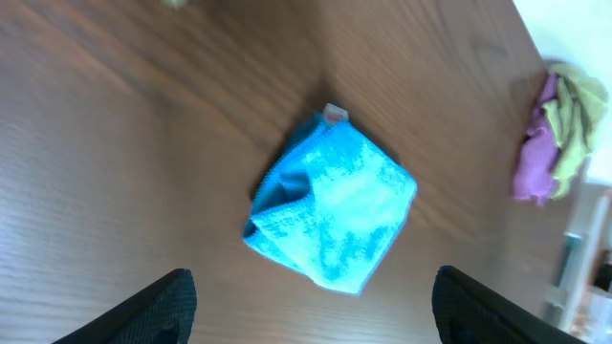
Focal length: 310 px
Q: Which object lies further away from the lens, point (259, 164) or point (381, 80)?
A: point (381, 80)
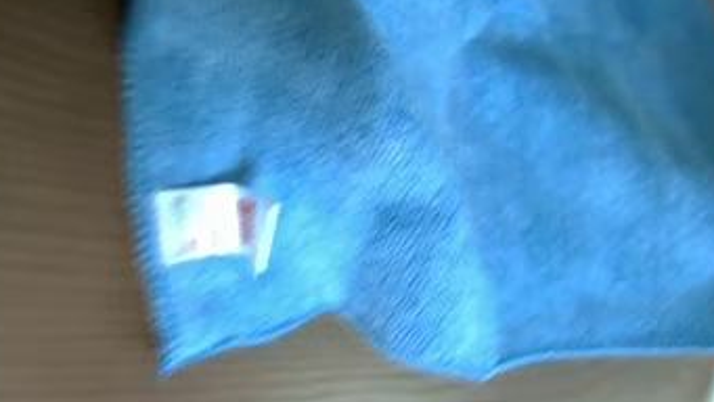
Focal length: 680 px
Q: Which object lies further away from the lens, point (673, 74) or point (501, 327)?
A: point (673, 74)
